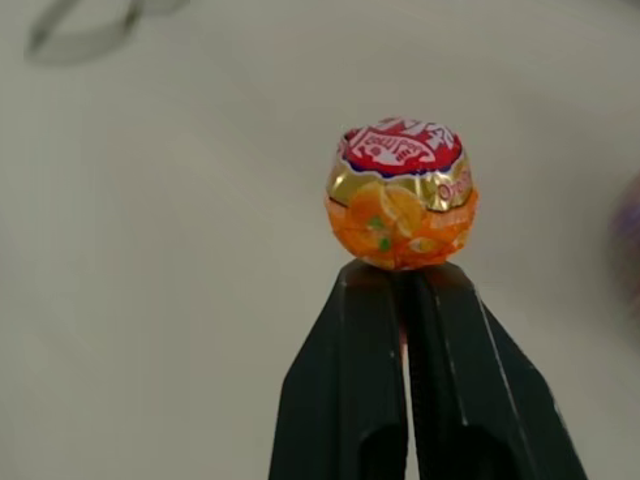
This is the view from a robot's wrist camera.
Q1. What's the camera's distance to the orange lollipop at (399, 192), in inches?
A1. 3.2

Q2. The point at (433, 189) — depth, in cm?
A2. 8.3

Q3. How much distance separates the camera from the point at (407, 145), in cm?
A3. 8.6

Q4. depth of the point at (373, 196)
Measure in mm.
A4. 83

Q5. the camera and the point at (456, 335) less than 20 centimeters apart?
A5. Yes.

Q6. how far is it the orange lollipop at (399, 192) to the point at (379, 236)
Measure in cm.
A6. 0.8

